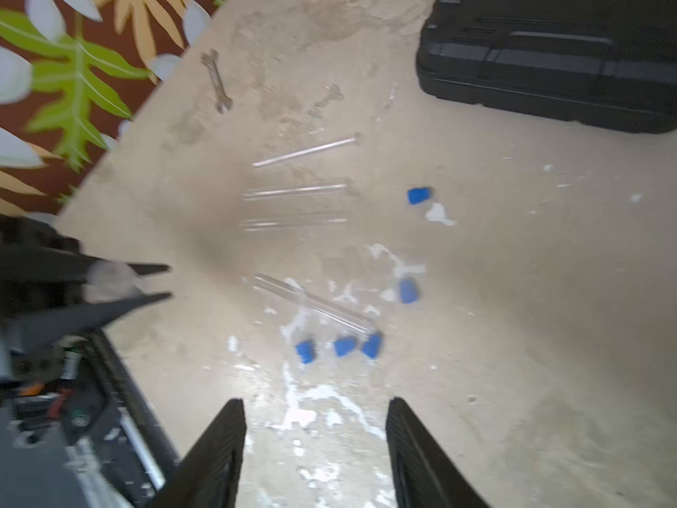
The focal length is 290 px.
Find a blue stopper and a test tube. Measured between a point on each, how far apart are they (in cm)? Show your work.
Blue stopper: pixel (420, 193), depth ≈ 30.9 cm
Test tube: pixel (347, 318), depth ≈ 30.7 cm
Gap in the image plane ≈ 14.9 cm
Depth gap = 30.9 − 30.7 = 0.2 cm
Straight-line distance = √(gap in the image plane² + depth gap²) = √(14.9² + 0.2²) = 14.9 cm
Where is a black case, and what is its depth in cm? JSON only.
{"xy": [617, 64], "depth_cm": 23.2}
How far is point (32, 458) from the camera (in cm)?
38.4
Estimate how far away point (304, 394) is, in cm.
30.0
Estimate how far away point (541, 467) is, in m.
0.225
